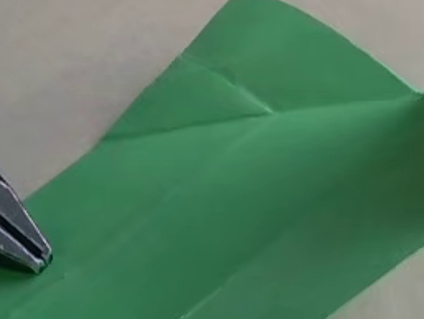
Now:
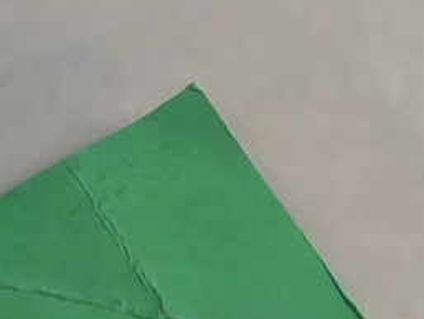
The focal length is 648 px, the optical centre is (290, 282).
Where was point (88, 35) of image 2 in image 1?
[149, 22]
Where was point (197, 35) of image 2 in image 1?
[218, 2]
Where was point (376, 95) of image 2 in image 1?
out of view
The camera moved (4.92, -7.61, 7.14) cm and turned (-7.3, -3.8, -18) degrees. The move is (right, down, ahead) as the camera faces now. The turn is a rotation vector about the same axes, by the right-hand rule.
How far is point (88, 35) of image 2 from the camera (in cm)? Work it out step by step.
Same point in image 1: (149, 22)
Lens distortion: small
Without the rotation = (149, 22) rotated by (7.3, 3.8, 18) degrees = (290, -102)
Shift in x = 290 − 88 = 202 px
Pixels from centre = 290 − 290 = 0 px
Depth = (focal length × move right − pixels from centre × move ahead) ÷ shift = (648 × 4.92 − 0 × 7.14) ÷ 202 = (3188.16 − 0) ÷ 202 = 3188.16 ÷ 202 = 15.8 cm
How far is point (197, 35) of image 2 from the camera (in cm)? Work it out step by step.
Same point in image 1: (218, 2)
Lens distortion: small
Without the rotation = (218, 2) rotated by (7.3, 3.8, 18) degrees = (367, -103)
Shift in x = 367 − 197 = 170 px
Pixels from centre = 367 − 290 = 77 px
Depth = (focal length × move right − pixels from centre × move ahead) ÷ shift = (648 × 4.92 − 77 × 7.14) ÷ 170 = (3188.16 − 549.78) ÷ 170 = 2638.38 ÷ 170 = 15.5 cm
